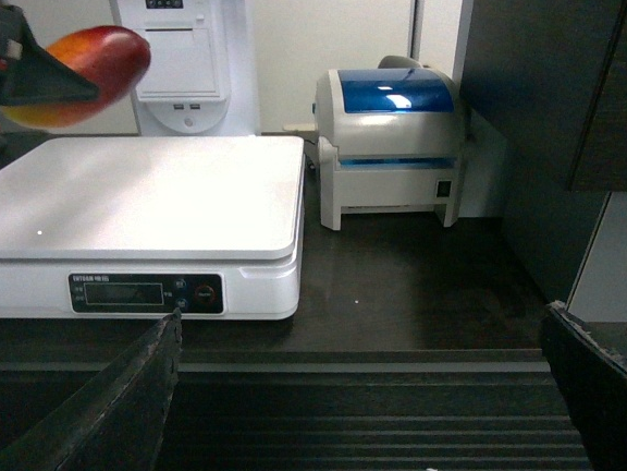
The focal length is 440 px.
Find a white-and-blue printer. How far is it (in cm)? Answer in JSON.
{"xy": [390, 123], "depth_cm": 48.9}
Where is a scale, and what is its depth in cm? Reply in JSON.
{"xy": [95, 227], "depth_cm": 39.0}
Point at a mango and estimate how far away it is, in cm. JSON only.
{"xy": [109, 56], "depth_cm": 33.3}
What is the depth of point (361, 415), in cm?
41.9
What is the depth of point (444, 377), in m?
0.400
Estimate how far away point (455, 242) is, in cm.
53.0
